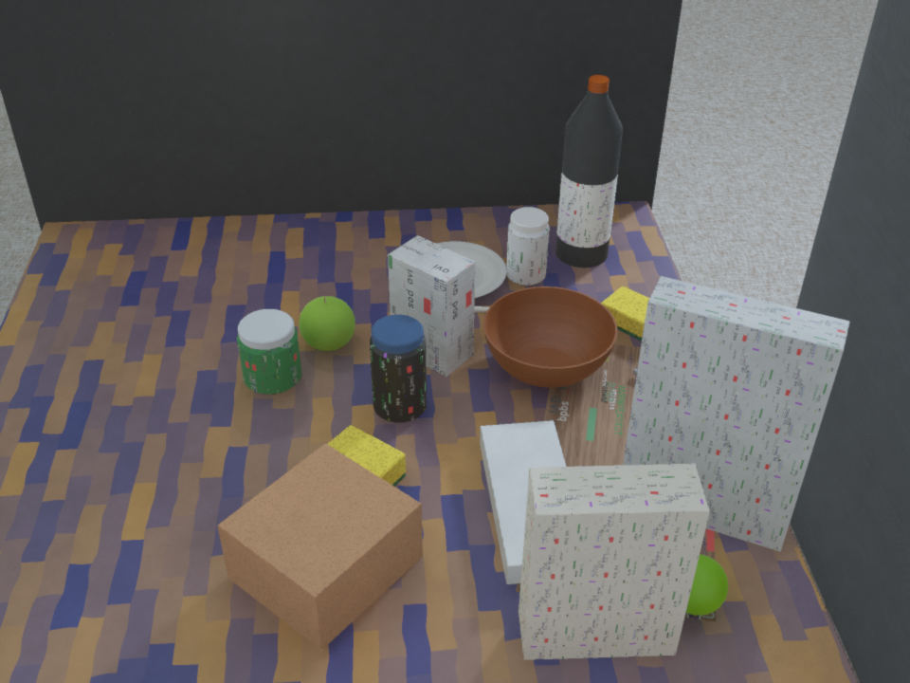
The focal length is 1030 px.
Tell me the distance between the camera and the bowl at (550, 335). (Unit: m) 1.53 meters.
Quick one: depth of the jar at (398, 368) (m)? 1.33 meters.
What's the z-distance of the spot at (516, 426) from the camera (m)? 1.35 meters.
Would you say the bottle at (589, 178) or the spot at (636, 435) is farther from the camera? The bottle at (589, 178).
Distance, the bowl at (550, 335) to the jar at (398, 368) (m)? 0.30 meters.
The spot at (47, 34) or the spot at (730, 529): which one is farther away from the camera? The spot at (47, 34).
